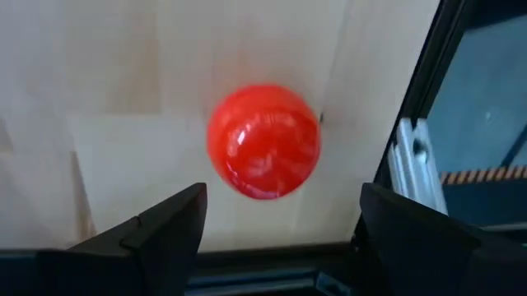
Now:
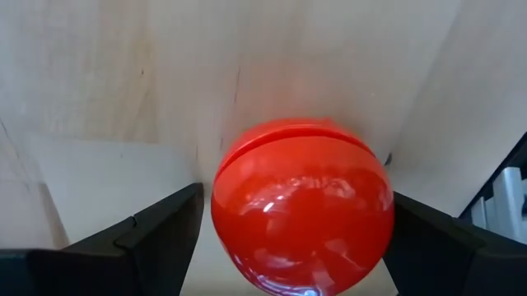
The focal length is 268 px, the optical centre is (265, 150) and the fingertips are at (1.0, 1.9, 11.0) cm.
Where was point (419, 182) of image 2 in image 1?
[346, 133]
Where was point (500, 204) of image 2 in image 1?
[401, 146]
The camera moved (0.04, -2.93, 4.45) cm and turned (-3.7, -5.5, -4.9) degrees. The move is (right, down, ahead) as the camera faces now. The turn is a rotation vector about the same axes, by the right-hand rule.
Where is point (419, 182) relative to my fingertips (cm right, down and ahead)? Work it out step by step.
Same point in image 1: (346, 133)
Lens distortion: small
Corrected for the turn = (346, 133) rotated by (3.7, 5.5, 4.9) degrees = (378, 123)
Parallax in y = 123 − 182 = -59 px
Pixels from centre = 123 − 150 = -27 px
Depth = (focal length × move down − pixels from centre × move ahead) ÷ parallax = (268 × (-2.93) − (-27) × 4.45) ÷ (-59) = (-785.24 − (-120.15)) ÷ (-59) = -665.09 ÷ (-59) = 11.3 cm
Right of the camera = (x − centre x) × depth ÷ focal length = (419 − 265) × 11.3 ÷ 268 = 6.5 cm
Down from the camera = (y − centre y) × depth ÷ focal length = (182 − 150) × 11.3 ÷ 268 = 1.3 cm
From the fingertips = (right, down, depth) − fingertips = (6.5, 1.3, 11.3) − (1.0, 1.9, 11.0) = (5.5, -0.6, 0.3) cm
Would the fingertips close on that exact spot? no
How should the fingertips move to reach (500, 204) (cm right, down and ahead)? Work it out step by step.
Same point in image 1: (401, 146)
Lens distortion: small
Corrected for the turn = (401, 146) rotated by (3.7, 5.5, 4.9) degrees = (436, 141)
Parallax in x = 436 − 500 = -64 px
Pixels from centre = 436 − 265 = 171 px
Depth = (focal length × move right − pixels from centre × move ahead) ÷ parallax = (268 × 0.04 − 171 × 4.45) ÷ (-64) = (10.72 − 760.95) ÷ (-64) = -750.23 ÷ (-64) = 11.7 cm
Right of the camera = (x − centre x) × depth ÷ focal length = (500 − 265) × 11.7 ÷ 268 = 10.3 cm
Down from the camera = (y − centre y) × depth ÷ focal length = (204 − 150) × 11.7 ÷ 268 = 2.4 cm
From the fingertips = (right, down, depth) − fingertips = (10.3, 2.4, 11.7) − (1.0, 1.9, 11.0) = (9.3, 0.5, 0.7) cm
Would the fingertips close on that exact spot? no
